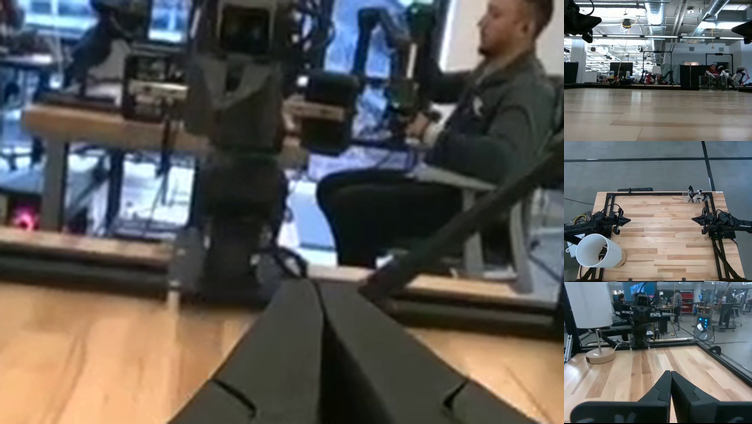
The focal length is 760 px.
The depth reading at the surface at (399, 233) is 220.4 centimeters.
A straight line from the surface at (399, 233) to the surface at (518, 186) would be 145.2 centimeters long.
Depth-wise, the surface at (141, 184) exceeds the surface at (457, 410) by 320.5 centimeters.
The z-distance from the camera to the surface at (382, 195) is 219.2 centimeters.
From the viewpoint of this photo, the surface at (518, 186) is 75.8 centimeters away.
